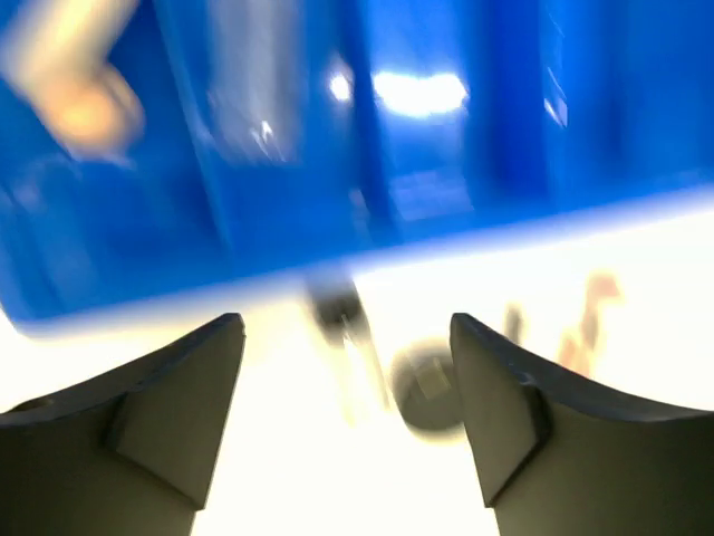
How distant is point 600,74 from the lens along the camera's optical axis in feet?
0.856

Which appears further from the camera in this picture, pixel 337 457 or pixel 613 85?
pixel 337 457

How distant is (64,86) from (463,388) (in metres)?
0.200

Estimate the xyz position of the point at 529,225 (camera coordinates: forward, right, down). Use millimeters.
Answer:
(197, 77, -22)

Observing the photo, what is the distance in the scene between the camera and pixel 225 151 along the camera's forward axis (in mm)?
236

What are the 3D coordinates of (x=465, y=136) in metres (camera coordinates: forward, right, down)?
(0.261, 0.063, -0.083)

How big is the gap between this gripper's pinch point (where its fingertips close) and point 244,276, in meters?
0.063

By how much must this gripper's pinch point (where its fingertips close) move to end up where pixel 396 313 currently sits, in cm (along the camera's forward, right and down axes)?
(14.5, 3.0, 1.0)

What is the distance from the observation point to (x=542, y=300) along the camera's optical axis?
0.306 meters

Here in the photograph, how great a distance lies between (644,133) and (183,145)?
265 mm

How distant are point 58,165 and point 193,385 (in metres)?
0.181

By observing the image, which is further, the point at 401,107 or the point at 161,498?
the point at 401,107

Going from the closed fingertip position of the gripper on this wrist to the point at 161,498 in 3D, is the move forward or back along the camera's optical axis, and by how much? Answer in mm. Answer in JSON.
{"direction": "back", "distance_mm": 59}

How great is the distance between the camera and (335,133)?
250 millimetres

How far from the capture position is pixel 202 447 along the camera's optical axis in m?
0.112

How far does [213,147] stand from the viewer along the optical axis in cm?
22.8

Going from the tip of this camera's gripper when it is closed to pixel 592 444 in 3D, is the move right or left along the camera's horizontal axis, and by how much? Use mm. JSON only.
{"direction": "right", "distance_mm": 37}

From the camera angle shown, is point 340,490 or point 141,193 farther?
point 340,490

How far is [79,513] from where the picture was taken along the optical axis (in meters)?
0.067

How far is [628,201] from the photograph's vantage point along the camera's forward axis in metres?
0.201

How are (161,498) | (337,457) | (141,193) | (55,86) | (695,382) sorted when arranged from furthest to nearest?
(695,382) > (337,457) > (141,193) > (55,86) > (161,498)

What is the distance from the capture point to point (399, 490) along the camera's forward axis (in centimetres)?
33.9

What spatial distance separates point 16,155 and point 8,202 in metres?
0.025

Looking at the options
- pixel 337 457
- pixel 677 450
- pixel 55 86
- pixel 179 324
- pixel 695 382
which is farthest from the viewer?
pixel 695 382

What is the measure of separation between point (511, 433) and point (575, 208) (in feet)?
0.476

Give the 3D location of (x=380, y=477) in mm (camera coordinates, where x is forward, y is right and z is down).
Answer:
(333, 16, 155)
